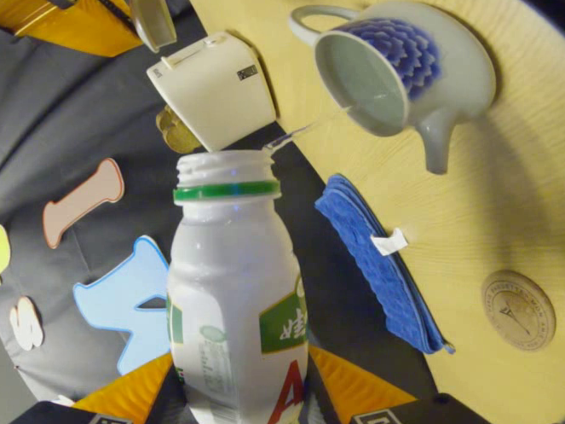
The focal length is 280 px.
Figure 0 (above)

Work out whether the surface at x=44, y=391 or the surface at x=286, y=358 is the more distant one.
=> The surface at x=44, y=391
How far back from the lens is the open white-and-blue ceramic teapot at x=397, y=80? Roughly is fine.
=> 8 cm
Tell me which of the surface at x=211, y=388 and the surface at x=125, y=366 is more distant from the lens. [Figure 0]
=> The surface at x=125, y=366
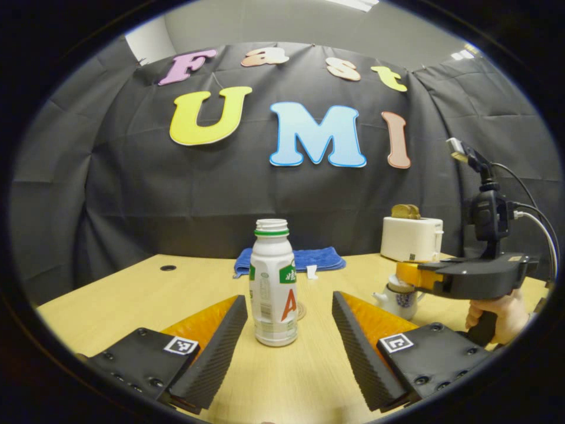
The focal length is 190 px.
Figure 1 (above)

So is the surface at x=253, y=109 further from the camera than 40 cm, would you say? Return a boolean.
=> True
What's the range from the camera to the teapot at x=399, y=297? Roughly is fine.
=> 23 cm
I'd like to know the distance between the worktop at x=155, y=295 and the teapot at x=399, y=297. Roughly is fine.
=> 51 cm
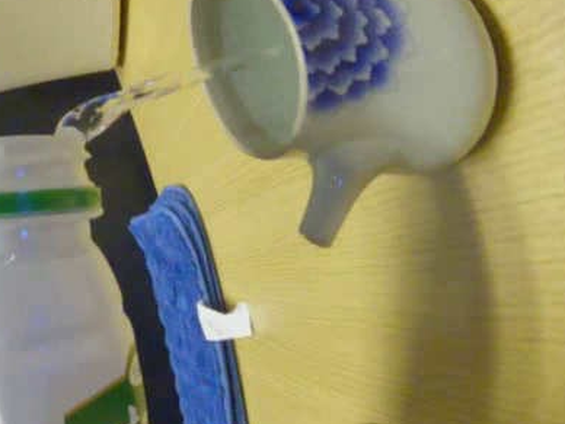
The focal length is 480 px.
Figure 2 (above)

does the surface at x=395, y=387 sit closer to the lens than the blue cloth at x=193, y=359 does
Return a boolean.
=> True
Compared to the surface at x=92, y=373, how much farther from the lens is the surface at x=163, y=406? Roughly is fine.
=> 41 cm
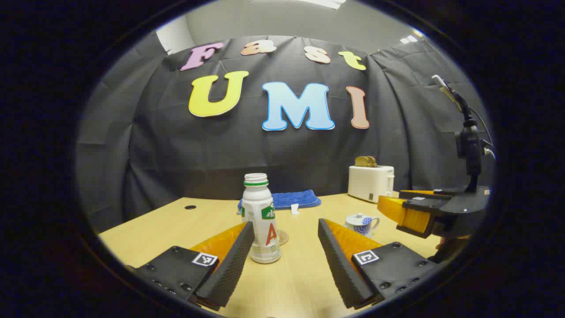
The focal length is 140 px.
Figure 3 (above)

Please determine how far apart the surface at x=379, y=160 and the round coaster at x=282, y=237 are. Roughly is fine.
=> 73 cm
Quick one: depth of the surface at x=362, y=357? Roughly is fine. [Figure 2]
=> 24 cm
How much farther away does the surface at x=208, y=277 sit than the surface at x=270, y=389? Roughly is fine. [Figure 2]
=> 5 cm
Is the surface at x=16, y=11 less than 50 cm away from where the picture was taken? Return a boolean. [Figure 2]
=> True
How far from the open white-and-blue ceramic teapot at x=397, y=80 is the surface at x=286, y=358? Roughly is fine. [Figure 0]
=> 12 cm
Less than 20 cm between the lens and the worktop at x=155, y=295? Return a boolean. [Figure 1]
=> False
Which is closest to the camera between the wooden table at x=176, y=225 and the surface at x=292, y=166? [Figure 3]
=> The wooden table at x=176, y=225
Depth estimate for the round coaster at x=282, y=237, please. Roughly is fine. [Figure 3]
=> 32 cm
